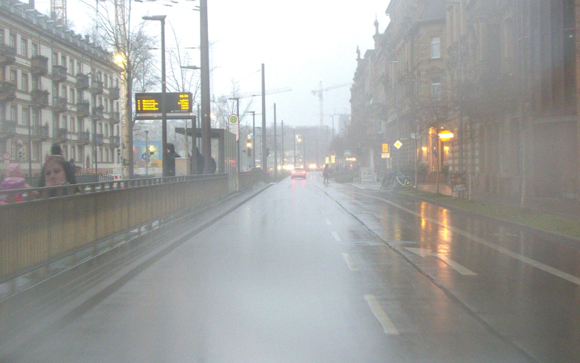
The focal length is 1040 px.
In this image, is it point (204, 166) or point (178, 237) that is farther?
point (204, 166)

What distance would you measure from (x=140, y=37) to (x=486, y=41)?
32.6 m

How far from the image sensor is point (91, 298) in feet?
36.7

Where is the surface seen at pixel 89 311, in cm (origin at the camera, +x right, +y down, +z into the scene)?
(-201, 130, 1041)

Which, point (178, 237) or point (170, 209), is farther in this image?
point (170, 209)

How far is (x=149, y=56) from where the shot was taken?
21513 millimetres

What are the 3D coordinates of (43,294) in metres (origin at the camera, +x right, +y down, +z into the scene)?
(-2.52, 1.14, 10.61)

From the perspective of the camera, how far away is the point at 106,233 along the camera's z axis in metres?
14.7

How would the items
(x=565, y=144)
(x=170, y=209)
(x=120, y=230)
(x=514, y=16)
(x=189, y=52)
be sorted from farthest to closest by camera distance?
(x=514, y=16) → (x=565, y=144) → (x=189, y=52) → (x=170, y=209) → (x=120, y=230)

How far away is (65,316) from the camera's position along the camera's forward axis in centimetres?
990

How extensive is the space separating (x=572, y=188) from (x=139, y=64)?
26.5 m

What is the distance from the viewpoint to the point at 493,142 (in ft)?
187

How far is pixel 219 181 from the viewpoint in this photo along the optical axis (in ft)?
111

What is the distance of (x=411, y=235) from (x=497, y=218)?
3958cm

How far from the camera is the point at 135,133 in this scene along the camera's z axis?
21618 mm

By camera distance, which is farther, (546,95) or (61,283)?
(546,95)

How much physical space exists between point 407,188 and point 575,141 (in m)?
28.9

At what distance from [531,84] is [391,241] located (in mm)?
41862

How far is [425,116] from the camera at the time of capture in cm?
6111

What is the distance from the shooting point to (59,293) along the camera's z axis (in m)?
11.2

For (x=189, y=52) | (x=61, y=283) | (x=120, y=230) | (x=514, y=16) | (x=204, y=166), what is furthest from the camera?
(x=514, y=16)

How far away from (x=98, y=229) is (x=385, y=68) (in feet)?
190

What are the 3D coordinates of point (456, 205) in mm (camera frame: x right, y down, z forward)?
(6559, 933, 40865)
